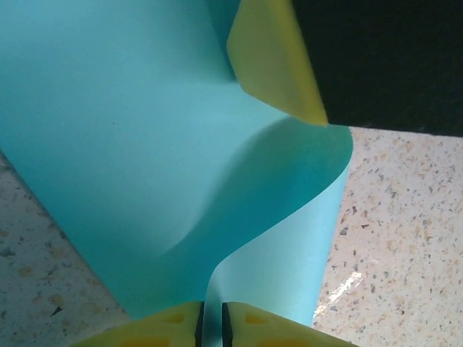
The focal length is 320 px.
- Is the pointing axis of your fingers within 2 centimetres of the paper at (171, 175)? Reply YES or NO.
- NO.
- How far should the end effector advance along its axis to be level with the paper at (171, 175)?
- 2.3 centimetres.
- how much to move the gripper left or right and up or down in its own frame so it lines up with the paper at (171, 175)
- Left: 1.4 centimetres / up: 3.4 centimetres.
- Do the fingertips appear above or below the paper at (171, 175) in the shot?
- Below.
